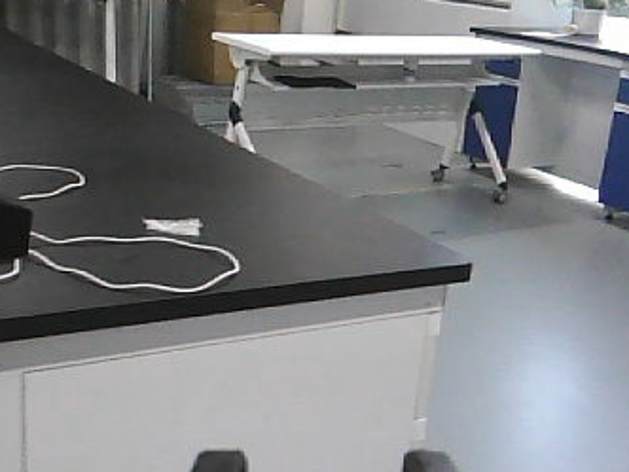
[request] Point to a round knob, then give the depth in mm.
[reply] not in this picture
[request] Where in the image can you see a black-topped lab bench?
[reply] (x=307, y=249)
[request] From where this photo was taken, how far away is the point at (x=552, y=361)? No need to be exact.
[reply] about 2837 millimeters
